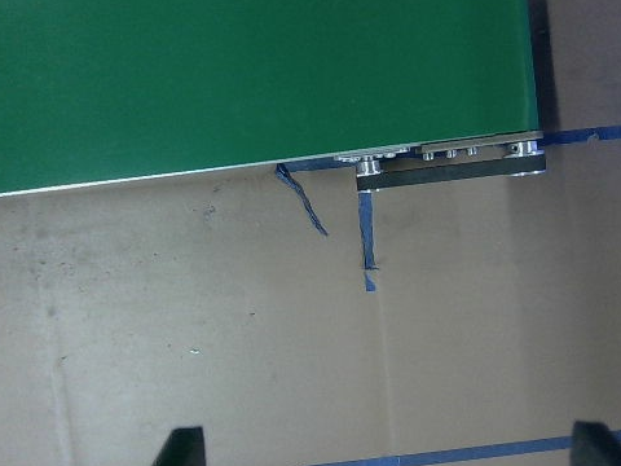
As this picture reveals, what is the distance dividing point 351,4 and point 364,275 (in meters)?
0.20

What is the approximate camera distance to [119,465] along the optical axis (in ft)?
1.56

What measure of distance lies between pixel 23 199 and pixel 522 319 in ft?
1.27

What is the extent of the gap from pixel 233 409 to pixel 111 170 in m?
0.21

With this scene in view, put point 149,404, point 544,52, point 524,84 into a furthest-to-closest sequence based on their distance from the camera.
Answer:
point 149,404
point 544,52
point 524,84

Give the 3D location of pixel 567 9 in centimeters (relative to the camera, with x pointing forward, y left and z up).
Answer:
(43.6, -19.1, 16.6)

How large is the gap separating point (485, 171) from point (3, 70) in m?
0.31

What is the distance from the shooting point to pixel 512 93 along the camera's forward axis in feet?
1.22

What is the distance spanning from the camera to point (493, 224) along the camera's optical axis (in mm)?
453

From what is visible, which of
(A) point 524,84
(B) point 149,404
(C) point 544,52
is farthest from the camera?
(B) point 149,404

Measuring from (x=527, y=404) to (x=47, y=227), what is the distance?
15.41 inches

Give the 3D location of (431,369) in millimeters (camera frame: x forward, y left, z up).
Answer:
(465, -94, -106)

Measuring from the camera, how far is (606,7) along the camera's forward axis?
1.429ft

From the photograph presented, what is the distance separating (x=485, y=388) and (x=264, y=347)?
0.574 ft

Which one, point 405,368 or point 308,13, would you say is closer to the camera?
point 308,13

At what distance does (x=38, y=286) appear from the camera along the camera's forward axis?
46.4 centimetres

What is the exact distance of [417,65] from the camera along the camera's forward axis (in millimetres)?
373

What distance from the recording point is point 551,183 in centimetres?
44.9

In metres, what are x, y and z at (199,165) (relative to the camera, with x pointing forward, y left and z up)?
(0.380, 0.069, 0.043)

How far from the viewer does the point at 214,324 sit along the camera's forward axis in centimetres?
46.5

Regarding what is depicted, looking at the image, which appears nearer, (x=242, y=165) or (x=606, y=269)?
(x=242, y=165)

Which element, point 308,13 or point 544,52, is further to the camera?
point 544,52

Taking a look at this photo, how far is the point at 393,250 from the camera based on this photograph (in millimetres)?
456
